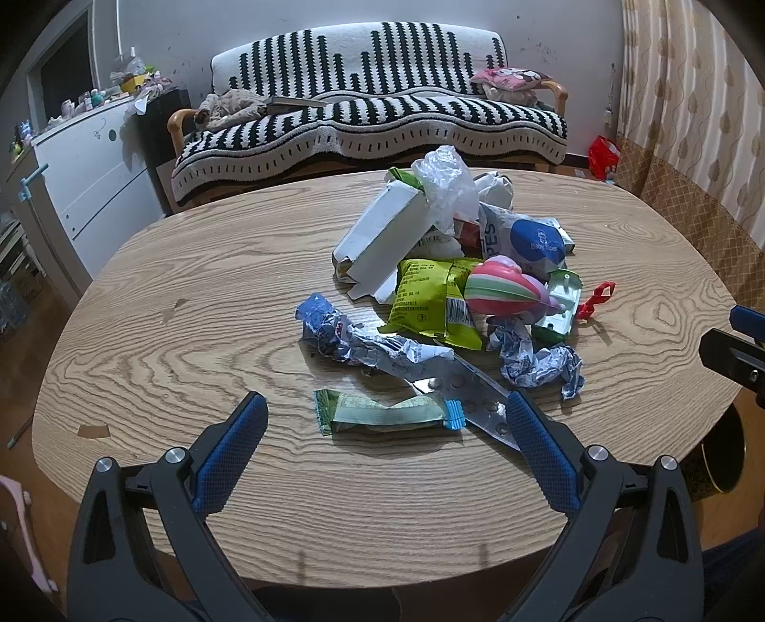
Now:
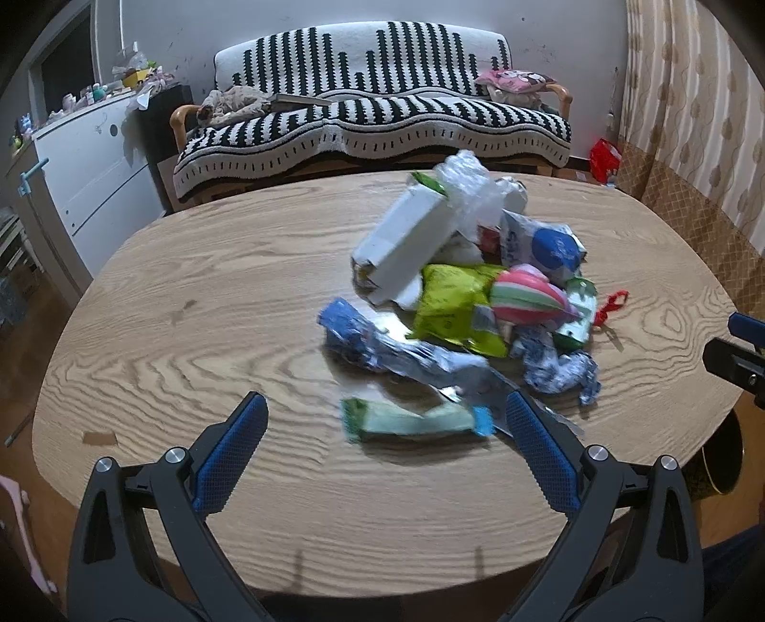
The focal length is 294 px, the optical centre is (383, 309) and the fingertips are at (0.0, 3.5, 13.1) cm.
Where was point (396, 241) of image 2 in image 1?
[373, 237]
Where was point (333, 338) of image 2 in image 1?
[308, 331]
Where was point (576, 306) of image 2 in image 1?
[557, 298]
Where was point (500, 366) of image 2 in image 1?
[475, 359]
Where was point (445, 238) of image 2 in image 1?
[423, 233]
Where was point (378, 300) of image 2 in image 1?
[357, 295]
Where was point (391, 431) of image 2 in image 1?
[360, 423]
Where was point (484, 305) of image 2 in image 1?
[457, 297]
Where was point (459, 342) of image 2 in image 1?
[432, 335]
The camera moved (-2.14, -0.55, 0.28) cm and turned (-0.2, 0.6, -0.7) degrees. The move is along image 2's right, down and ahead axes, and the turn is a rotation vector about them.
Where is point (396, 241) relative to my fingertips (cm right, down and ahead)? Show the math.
Same point in image 1: (373, 237)
Lens distortion: small
With the camera's turn undone = (373, 237) rotated by (0.2, -0.6, 0.7) degrees = (371, 236)
Parallax in x = 371 - 396 = -25 px
Pixels from centre = 371 - 383 = -12 px
Depth = (focal length × move right - pixels from centre × move ahead) / parallax = (294 × (-2.14) - (-12) × 0.28) / (-25) = (-629.16 - (-3.36)) / (-25) = -625.8 / (-25) = 25.0 cm
Right of the camera = (x - centre x) × depth / focal length = (396 - 383) × 25.0 / 294 = 1.1 cm
Down from the camera = (y - centre y) × depth / focal length = (241 - 309) × 25.0 / 294 = -5.8 cm
From the fingertips = (right, down, depth) - fingertips = (1.1, -5.8, 25.0) - (0.0, 3.5, 13.1) = (1.1, -9.3, 11.9) cm
Between the fingers? no
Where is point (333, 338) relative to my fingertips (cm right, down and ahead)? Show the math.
Same point in image 1: (308, 331)
Lens distortion: small
With the camera's turn undone = (308, 331) rotated by (0.2, -0.6, 0.7) degrees = (304, 329)
Parallax in x = 304 - 333 = -29 px
Pixels from centre = 304 - 383 = -79 px
Depth = (focal length × move right - pixels from centre × move ahead) / parallax = (294 × (-2.14) - (-79) × 0.28) / (-29) = (-629.16 - (-22.12)) / (-29) = -607.04 / (-29) = 20.9 cm
Right of the camera = (x - centre x) × depth / focal length = (333 - 383) × 20.9 / 294 = -3.6 cm
Down from the camera = (y - centre y) × depth / focal length = (338 - 309) × 20.9 / 294 = 2.1 cm
From the fingertips = (right, down, depth) - fingertips = (-3.6, 2.1, 20.9) - (0.0, 3.5, 13.1) = (-3.6, -1.4, 7.8) cm
Between the fingers? no
